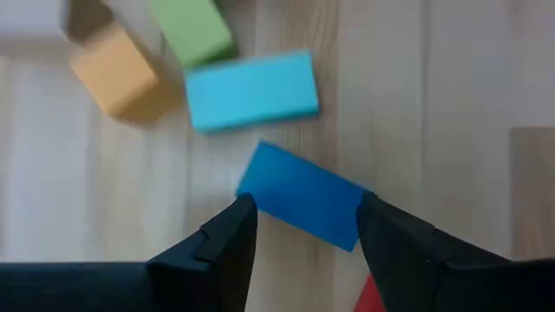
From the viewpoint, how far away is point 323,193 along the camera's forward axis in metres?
0.124

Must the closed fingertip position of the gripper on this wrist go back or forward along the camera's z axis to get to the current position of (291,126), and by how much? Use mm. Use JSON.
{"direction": "forward", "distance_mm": 33}

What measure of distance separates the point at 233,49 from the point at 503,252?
6.51 inches

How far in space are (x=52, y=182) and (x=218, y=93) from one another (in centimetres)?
10.1

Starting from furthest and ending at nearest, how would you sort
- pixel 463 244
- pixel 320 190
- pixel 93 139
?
1. pixel 93 139
2. pixel 320 190
3. pixel 463 244

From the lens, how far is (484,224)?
0.450ft

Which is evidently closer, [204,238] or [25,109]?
[204,238]

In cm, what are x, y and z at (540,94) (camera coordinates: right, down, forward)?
(13.1, -3.2, 13.9)

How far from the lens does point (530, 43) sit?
0.461 feet

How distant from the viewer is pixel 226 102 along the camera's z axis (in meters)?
0.128

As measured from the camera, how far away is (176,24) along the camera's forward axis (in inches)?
5.11

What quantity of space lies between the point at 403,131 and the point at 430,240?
0.085 m

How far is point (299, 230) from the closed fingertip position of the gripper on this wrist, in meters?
0.035

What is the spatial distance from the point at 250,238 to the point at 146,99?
81 mm

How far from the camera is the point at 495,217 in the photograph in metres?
0.137

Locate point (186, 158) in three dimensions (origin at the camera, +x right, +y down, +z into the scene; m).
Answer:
(-0.048, 0.000, 0.143)

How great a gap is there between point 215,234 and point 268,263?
76 millimetres

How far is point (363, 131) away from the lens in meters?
0.141

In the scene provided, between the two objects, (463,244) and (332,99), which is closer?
(463,244)

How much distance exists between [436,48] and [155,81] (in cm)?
13.7

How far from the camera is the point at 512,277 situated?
0.042m

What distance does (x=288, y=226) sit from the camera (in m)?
0.140

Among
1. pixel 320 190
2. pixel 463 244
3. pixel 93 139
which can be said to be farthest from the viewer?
pixel 93 139

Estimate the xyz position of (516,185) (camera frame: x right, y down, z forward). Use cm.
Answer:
(11.7, 1.3, 13.8)

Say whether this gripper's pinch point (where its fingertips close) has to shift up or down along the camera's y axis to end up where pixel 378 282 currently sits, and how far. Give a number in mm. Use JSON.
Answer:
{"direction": "down", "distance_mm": 19}

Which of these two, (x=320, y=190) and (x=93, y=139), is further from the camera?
(x=93, y=139)

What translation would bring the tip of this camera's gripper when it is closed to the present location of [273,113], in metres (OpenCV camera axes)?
(-0.013, -0.039, 0.018)
